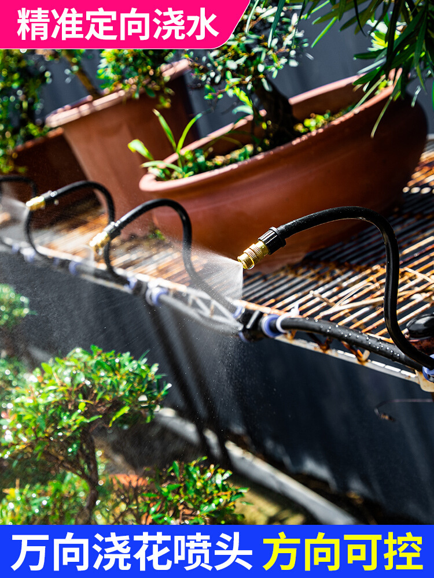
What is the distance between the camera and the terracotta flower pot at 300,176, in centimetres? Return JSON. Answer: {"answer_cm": 96.5}
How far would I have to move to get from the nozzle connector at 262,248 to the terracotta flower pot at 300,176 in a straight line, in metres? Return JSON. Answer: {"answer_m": 0.291}
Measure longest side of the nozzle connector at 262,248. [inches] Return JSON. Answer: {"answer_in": 1.6}
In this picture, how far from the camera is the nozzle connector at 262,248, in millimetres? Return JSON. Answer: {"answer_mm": 697}
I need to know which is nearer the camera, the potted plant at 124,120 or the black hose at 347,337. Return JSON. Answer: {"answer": "black hose"}
